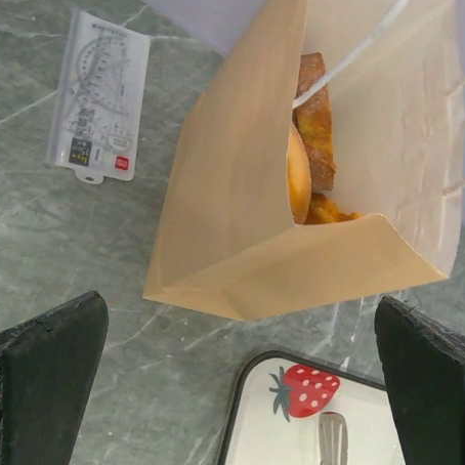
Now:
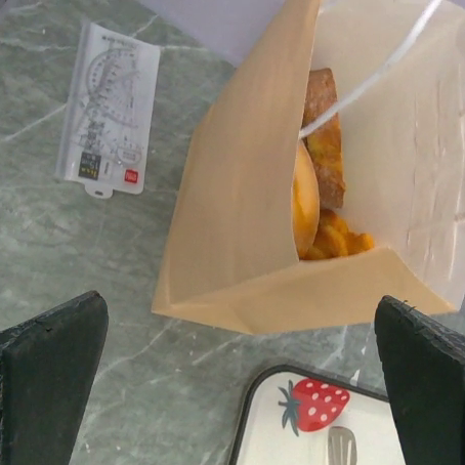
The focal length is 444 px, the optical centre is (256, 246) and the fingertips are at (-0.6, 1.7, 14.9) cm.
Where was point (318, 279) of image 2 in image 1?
[310, 254]
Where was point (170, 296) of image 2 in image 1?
[161, 280]
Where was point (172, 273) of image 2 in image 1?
[163, 258]
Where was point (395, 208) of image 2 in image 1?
[385, 188]
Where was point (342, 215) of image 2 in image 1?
[332, 197]
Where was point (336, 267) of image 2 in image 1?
[329, 239]
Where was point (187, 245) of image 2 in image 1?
[180, 227]
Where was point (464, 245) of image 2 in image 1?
[452, 218]
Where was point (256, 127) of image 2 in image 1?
[248, 109]
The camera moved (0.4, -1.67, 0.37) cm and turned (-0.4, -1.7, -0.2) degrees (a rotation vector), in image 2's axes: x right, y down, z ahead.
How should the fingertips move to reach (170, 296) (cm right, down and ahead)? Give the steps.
In image 1: (161, 280)
Lens distortion: small
Corrected for the turn = (161, 280) rotated by (0.4, 1.7, 0.2) degrees = (175, 276)
Parallax in y = 276 - 296 = -20 px
Pixels from centre = 276 - 246 = 30 px
Depth = (focal length · move down - pixels from centre · move ahead) / parallax = (444 · (-1.67) - 30 · 0.37) / (-20) = (-741.48 - 11.1) / (-20) = -752.58 / (-20) = 37.6 cm
Right of the camera = (x - centre x) · depth / focal length = (170 - 256) · 37.6 / 444 = -7.3 cm
Down from the camera = (y - centre y) · depth / focal length = (296 - 246) · 37.6 / 444 = 4.2 cm
Offset = (right, down, depth) - fingertips = (-7.3, 4.2, 37.6) - (-0.6, 1.7, 14.9) = (-6.7, 2.5, 22.7) cm
Between the fingers? no
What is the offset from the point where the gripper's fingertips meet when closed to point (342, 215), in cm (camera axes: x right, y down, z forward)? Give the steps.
In image 1: (332, 197)
Lens distortion: small
Corrected for the turn = (332, 197) rotated by (0.4, 1.7, 0.2) degrees = (346, 194)
Parallax in y = 194 - 215 = -21 px
Pixels from centre = 194 - 246 = -52 px
Depth = (focal length · move down - pixels from centre · move ahead) / parallax = (444 · (-1.67) - (-52) · 0.37) / (-21) = (-741.48 - (-19.24)) / (-21) = -722.24 / (-21) = 34.4 cm
Right of the camera = (x - centre x) · depth / focal length = (342 - 256) · 34.4 / 444 = 6.7 cm
Down from the camera = (y - centre y) · depth / focal length = (215 - 246) · 34.4 / 444 = -2.4 cm
Offset = (right, down, depth) - fingertips = (6.7, -2.4, 34.4) - (-0.6, 1.7, 14.9) = (7.3, -4.1, 19.5) cm
Between the fingers? no
